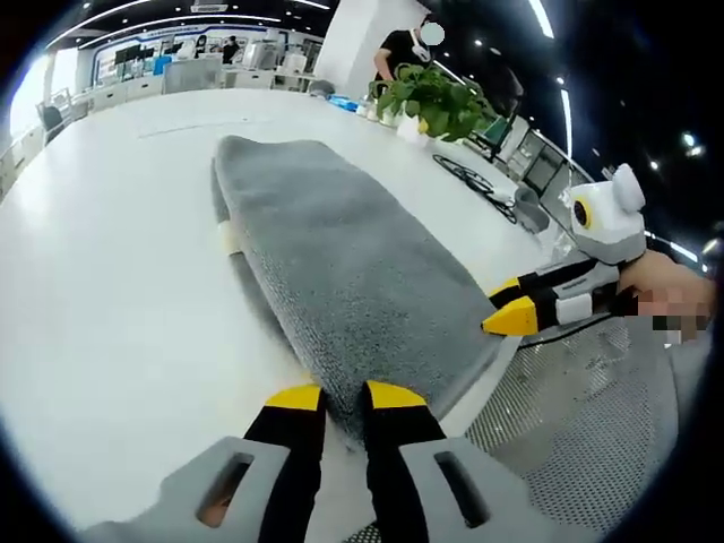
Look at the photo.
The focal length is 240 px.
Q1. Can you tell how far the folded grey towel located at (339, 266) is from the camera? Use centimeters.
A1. 16.6 cm

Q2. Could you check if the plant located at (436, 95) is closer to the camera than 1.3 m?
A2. Yes

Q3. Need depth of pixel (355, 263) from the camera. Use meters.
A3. 0.174 m

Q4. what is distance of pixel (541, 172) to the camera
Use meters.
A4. 4.145 m

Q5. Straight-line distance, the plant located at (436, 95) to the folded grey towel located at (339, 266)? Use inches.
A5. 27.5 in

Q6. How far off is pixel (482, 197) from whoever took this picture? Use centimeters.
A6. 55.6 cm

